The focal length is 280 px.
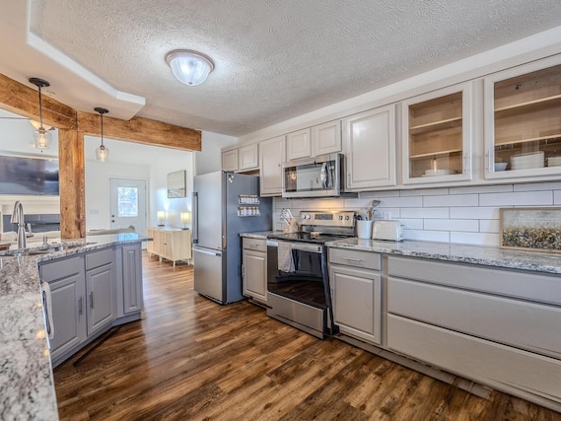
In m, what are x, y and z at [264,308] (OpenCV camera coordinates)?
(-0.19, 1.15, 3.29)

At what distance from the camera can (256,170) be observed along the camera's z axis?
3.93 meters

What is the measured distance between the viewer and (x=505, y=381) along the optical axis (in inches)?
68.0

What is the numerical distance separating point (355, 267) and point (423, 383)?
0.88 metres

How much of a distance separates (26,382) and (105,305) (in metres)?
2.40

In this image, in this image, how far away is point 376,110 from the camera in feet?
8.20

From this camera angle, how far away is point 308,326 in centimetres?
266

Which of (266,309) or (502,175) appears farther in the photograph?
(266,309)

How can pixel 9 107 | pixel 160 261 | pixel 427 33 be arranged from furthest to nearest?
1. pixel 160 261
2. pixel 9 107
3. pixel 427 33

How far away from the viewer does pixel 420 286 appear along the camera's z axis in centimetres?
201

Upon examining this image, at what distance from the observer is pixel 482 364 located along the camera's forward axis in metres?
1.79

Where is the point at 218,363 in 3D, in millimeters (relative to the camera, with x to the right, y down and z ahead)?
(-478, 1166, 2119)

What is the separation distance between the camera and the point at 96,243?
8.27 ft

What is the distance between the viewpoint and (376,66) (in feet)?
7.52

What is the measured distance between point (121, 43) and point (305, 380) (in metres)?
2.63

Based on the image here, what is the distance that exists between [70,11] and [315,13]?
4.61ft

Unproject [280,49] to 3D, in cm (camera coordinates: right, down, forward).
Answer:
(0, -116, 201)

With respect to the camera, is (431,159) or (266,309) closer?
(431,159)

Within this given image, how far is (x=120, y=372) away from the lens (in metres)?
1.99

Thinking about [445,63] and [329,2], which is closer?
[329,2]

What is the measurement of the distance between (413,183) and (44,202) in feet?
23.9

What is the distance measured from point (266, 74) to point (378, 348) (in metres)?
2.45

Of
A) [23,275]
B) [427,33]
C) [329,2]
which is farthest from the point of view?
[427,33]
